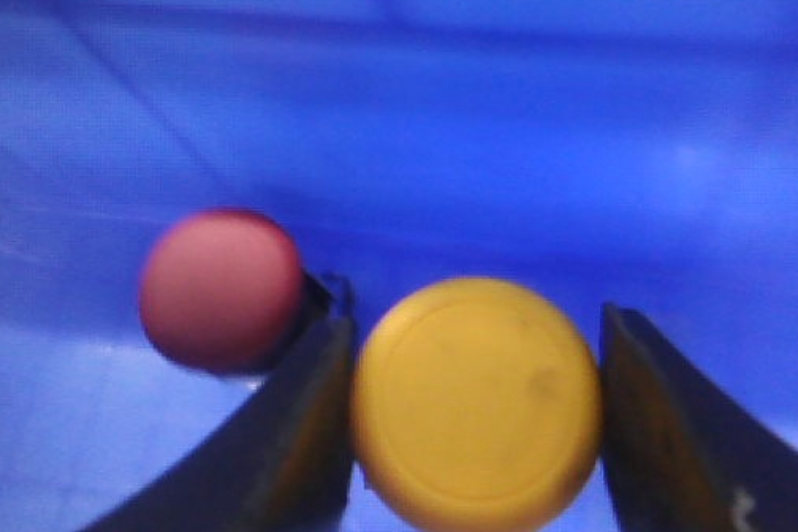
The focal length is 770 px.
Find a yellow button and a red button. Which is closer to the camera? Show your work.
Yellow button: at (477, 409), depth ~ 10.8 cm
Red button: at (219, 288), depth ~ 17.9 cm
Comparison: 10.8 < 17.9
Closer to the camera: yellow button
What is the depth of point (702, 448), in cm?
7.7
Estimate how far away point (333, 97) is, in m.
0.167
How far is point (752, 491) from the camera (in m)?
0.070
